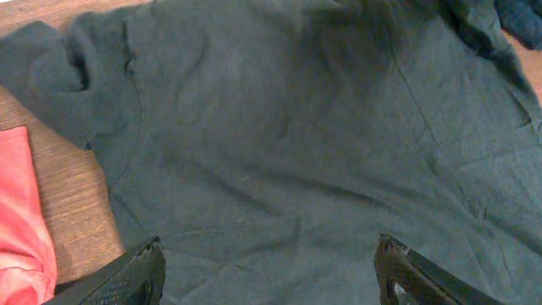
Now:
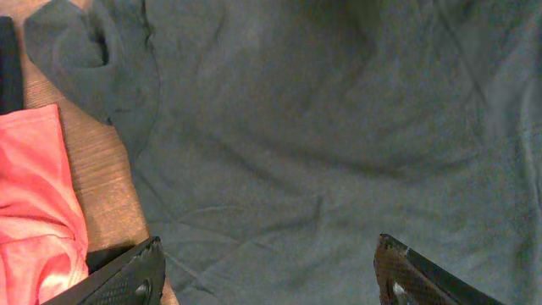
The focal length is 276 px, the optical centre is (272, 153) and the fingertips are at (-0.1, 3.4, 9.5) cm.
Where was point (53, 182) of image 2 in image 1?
[19, 209]
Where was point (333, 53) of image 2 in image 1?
[305, 86]
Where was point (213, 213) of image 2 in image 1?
[195, 236]
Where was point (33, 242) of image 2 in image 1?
out of view
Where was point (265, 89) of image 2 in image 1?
[244, 116]
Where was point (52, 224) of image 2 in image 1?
[15, 255]
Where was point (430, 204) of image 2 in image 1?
[397, 223]
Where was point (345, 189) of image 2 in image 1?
[322, 210]
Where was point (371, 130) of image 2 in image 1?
[342, 157]
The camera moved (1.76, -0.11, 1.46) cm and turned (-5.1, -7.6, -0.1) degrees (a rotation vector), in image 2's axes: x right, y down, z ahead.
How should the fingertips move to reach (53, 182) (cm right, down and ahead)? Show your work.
Same point in image 1: (19, 209)
Lens distortion: small
Corrected for the turn = (19, 209) rotated by (5.1, 7.6, 0.1) degrees = (82, 179)
Shift in x = 82 − 53 = 29 px
Pixels from centre = 82 − 272 = -190 px
Depth = (focal length × move right − pixels from centre × move ahead) / shift = (276 × 1.76 − (-190) × 1.46) / 29 = (485.76 − (-277.4)) / 29 = 763.16 / 29 = 26.3 cm
Right of the camera ≈ -21.1 cm
Down from the camera ≈ 2.9 cm
From the fingertips = (right, down, depth) − fingertips = (-21.1, 2.9, 26.3) − (-0.1, 3.4, 9.5) = (-21.0, -0.5, 16.8) cm
Between the fingers? no
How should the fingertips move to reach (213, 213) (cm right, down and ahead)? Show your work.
Same point in image 1: (195, 236)
Lens distortion: small
Corrected for the turn = (195, 236) rotated by (5.1, 7.6, 0.1) degrees = (234, 208)
Shift in x = 234 − 213 = 21 px
Pixels from centre = 234 − 272 = -38 px
Depth = (focal length × move right − pixels from centre × move ahead) / shift = (276 × 1.76 − (-38) × 1.46) / 21 = (485.76 − (-55.48)) / 21 = 541.24 / 21 = 25.8 cm
Right of the camera = (x − centre x) × depth / focal length = (213 − 272) × 25.8 / 276 = -5.5 cm
Down from the camera = (y − centre y) × depth / focal length = (213 − 153) × 25.8 / 276 = 5.6 cm
From the fingertips = (right, down, depth) − fingertips = (-5.5, 5.6, 25.8) − (-0.1, 3.4, 9.5) = (-5.4, 2.2, 16.3) cm
Between the fingers? no
